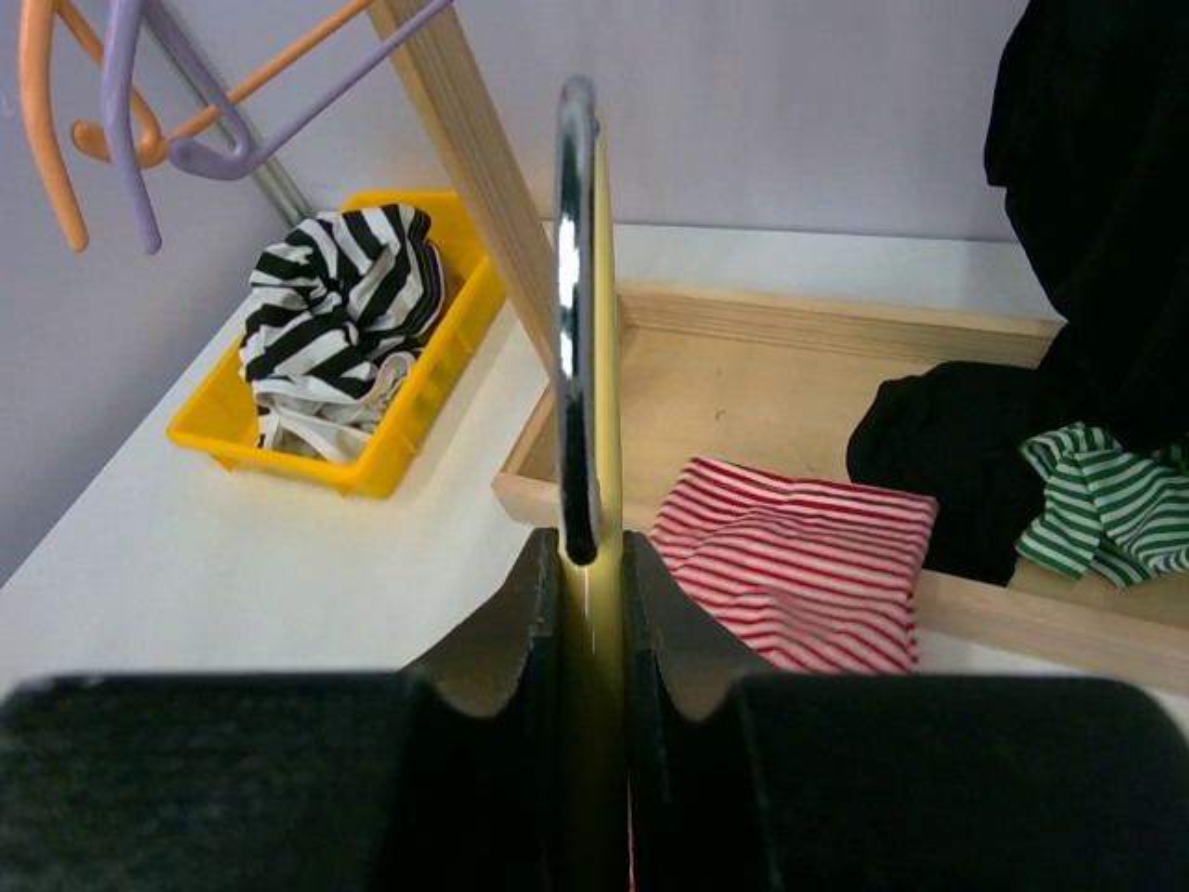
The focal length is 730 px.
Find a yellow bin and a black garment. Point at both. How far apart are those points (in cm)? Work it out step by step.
Yellow bin: pixel (216, 419), depth ~ 72.5 cm
Black garment: pixel (942, 432), depth ~ 52.7 cm
Offset in the image plane ~ 63.5 cm
Depth offset = 72.5 - 52.7 = 19.8 cm
Total distance = sqrt(offset in the image plane**2 + depth offset**2) = sqrt(63.5**2 + 19.8**2) = 66.5 cm
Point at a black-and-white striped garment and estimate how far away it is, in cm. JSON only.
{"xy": [348, 292], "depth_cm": 66.8}
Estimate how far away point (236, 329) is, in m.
0.868
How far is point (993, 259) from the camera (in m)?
0.634
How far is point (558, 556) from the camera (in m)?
0.124
